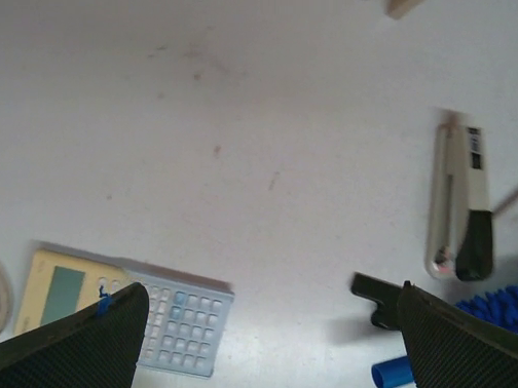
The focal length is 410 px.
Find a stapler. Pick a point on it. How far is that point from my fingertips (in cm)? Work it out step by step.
Where the fingertips would meet: at (271, 292), depth ≈ 14.9 cm
Stapler: at (459, 236), depth ≈ 37.4 cm
Forward = object depth - fingertip depth = 37.4 - 14.9 = 22.5 cm
Right of the fingertips ≈ 17.2 cm
Down from the fingertips ≈ -2.5 cm
Distance = √(forward² + right² + down²) = √(22.5² + 17.2² + (-2.5)²) = 28.4 cm
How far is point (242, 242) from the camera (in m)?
0.363
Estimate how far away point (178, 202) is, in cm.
34.5
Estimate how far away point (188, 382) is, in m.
0.365
